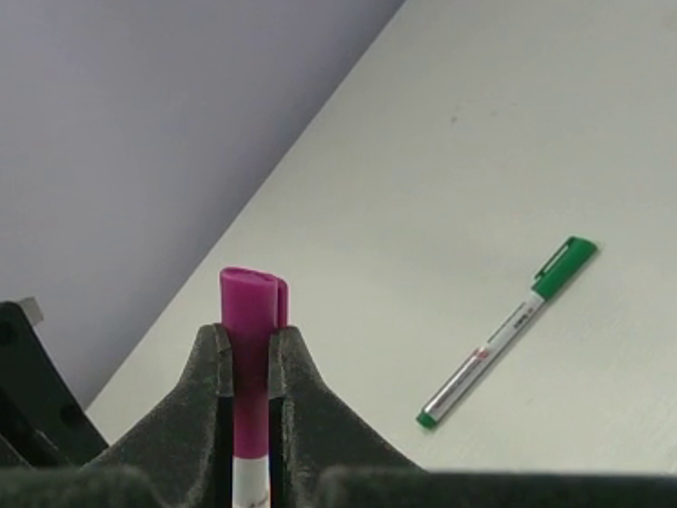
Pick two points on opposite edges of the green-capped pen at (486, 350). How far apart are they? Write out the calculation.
Actual size ~ 14.0 cm
Opposite edges: (420, 423), (587, 239)
Size in the image = sqrt((587 - 420)**2 + (423 - 239)**2) = 248 px
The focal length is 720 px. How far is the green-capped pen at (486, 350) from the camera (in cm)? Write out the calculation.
Distance from the camera = focal length * actual size / size in the image = 720 * 14.0 / 248 = 40.6 cm
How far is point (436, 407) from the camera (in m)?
0.407
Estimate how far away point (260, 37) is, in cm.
77.6
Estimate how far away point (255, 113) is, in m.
0.796
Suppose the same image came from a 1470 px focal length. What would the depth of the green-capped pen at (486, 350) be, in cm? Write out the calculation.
Distance from the camera = focal length * actual size / size in the image = 1470 * 14.0 / 248 = 83.0 cm
